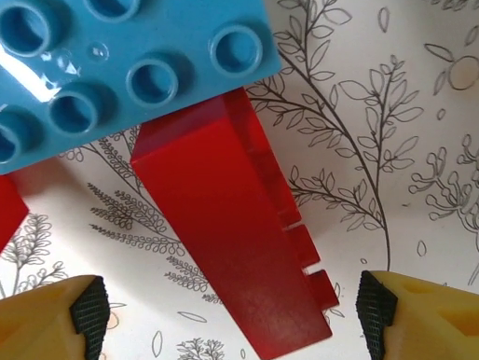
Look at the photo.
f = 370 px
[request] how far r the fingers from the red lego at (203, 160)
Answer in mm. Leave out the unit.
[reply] 46
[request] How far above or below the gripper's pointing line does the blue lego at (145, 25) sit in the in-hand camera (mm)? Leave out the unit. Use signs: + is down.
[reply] -65
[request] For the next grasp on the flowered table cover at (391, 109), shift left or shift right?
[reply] right
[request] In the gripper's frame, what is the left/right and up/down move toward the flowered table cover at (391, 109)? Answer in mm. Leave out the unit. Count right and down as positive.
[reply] 43, -41
